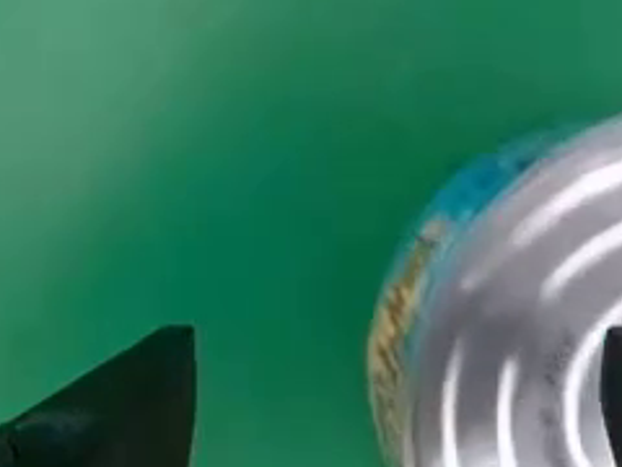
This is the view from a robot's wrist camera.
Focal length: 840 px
Operator: Can you tell me whether the spot at (602, 271) or the spot at (250, 411) is closer to the camera? Answer in a sentence.
Robot: Of the spot at (602, 271) and the spot at (250, 411), the camera is closer to the spot at (602, 271).
Operator: Which is at a greater distance from the camera, the spot at (283, 73) or the spot at (154, 354)? Answer in a sentence.
Robot: Ranking the spot at (283, 73) and the spot at (154, 354) by depth, the farther comes out as the spot at (283, 73).
Operator: Distance from the spot at (154, 354) to the spot at (110, 237)? Answer in a sentence.
Robot: distance from the spot at (110, 237) to the spot at (154, 354) is roughly 5.1 centimeters
Operator: Can you tell how far the spot at (377, 315) is from the camera? Answer in a sentence.
Robot: The spot at (377, 315) has a depth from the camera of 14.3 centimeters.
